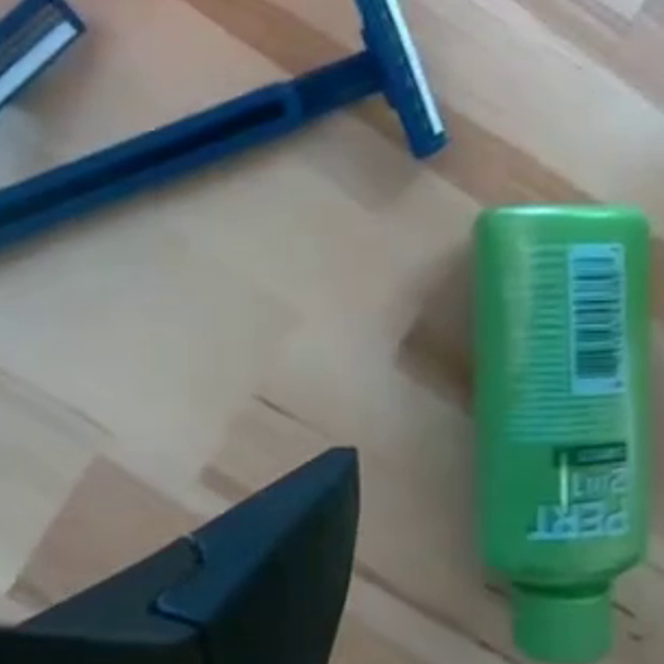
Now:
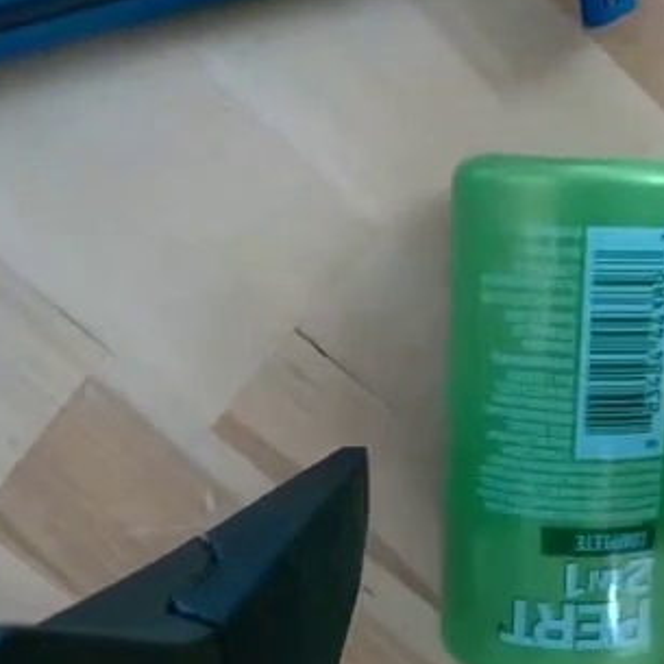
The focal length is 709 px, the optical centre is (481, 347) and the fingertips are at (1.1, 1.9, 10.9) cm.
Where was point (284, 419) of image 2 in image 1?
[253, 464]
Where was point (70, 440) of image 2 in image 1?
[84, 510]
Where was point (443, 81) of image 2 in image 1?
[333, 211]
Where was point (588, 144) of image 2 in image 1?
[437, 235]
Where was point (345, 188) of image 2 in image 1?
[277, 294]
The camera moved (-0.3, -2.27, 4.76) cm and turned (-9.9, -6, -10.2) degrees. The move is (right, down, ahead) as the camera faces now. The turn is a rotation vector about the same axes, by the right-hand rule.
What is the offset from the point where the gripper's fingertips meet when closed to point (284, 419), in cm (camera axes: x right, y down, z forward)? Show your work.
Same point in image 1: (253, 464)
Lens distortion: small
Without the rotation = (253, 464) rotated by (9.9, 6, 10.2) degrees = (328, 305)
Parallax in y = 305 - 419 = -114 px
Pixels from centre = 305 - 347 = -42 px
Depth = (focal length * move down - pixels from centre * move ahead) / parallax = (709 * (-2.27) - (-42) * 4.76) / (-114) = (-1609.43 - (-199.92)) / (-114) = -1409.51 / (-114) = 12.4 cm
Right of the camera = (x - centre x) * depth / focal length = (284 - 481) * 12.4 / 709 = -3.4 cm
Down from the camera = (y - centre y) * depth / focal length = (419 - 347) * 12.4 / 709 = 1.3 cm
From the fingertips = (right, down, depth) - fingertips = (-3.4, 1.3, 12.4) - (1.1, 1.9, 10.9) = (-4.5, -0.6, 1.5) cm
Between the fingers? no
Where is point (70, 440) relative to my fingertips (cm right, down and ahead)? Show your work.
Same point in image 1: (84, 510)
Lens distortion: small
Without the rotation = (84, 510) rotated by (9.9, 6, 10.2) degrees = (171, 319)
Parallax in y = 319 - 440 = -121 px
Pixels from centre = 319 - 347 = -28 px
Depth = (focal length * move down - pixels from centre * move ahead) / parallax = (709 * (-2.27) - (-28) * 4.76) / (-121) = (-1609.43 - (-133.28)) / (-121) = -1476.15 / (-121) = 12.2 cm
Right of the camera = (x - centre x) * depth / focal length = (70 - 481) * 12.2 / 709 = -7.1 cm
Down from the camera = (y - centre y) * depth / focal length = (440 - 347) * 12.2 / 709 = 1.6 cm
From the fingertips = (right, down, depth) - fingertips = (-7.1, 1.6, 12.2) - (1.1, 1.9, 10.9) = (-8.2, -0.3, 1.3) cm
Between the fingers? no
